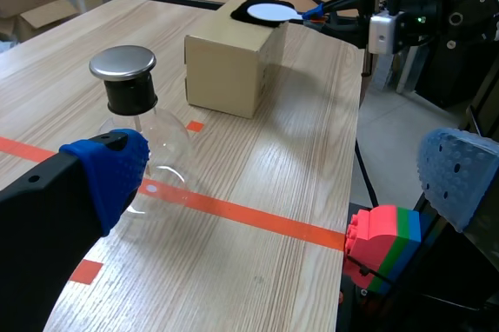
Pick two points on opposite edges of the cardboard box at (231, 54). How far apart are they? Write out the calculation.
Real size ≈ 12.4 cm
Edges: (218, 111), (239, 22)
Size in the image = sqrt((239 - 218)^2 + (111 - 22)^2) = 91 px
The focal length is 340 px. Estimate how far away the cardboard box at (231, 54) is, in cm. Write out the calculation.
Depth = focal length * real size / size in the image = 340 * 12.4 / 91 = 46.3 cm
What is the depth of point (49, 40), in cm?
62.1
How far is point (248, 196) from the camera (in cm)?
36.5
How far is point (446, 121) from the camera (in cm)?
186.0
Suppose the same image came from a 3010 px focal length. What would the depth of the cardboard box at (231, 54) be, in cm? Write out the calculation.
Depth = focal length * real size / size in the image = 3010 * 12.4 / 91 = 410.2 cm
